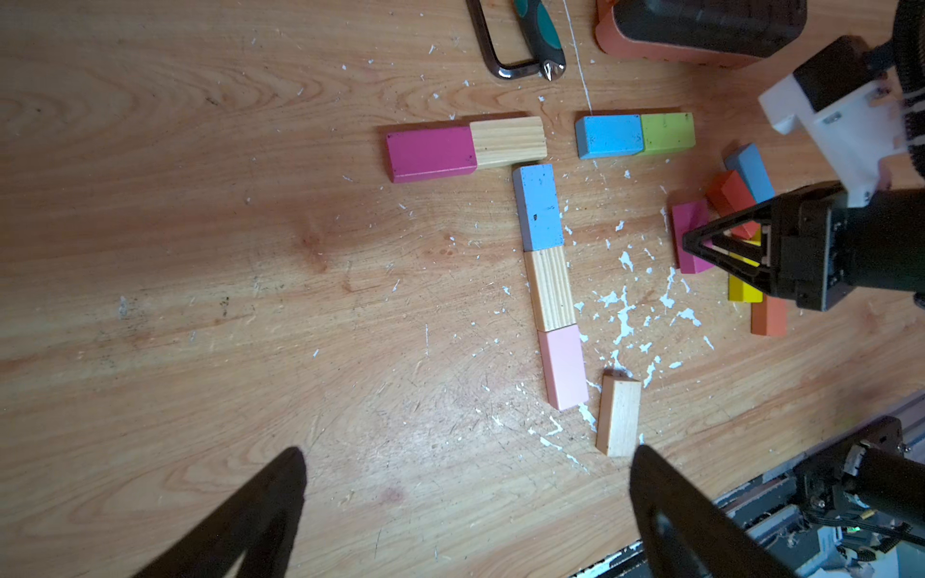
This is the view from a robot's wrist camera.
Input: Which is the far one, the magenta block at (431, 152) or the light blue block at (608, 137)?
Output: light blue block
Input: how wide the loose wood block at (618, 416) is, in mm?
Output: 33
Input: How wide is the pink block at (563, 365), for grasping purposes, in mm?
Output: 33
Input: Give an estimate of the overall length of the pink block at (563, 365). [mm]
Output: 60
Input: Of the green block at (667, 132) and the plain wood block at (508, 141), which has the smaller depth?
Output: plain wood block
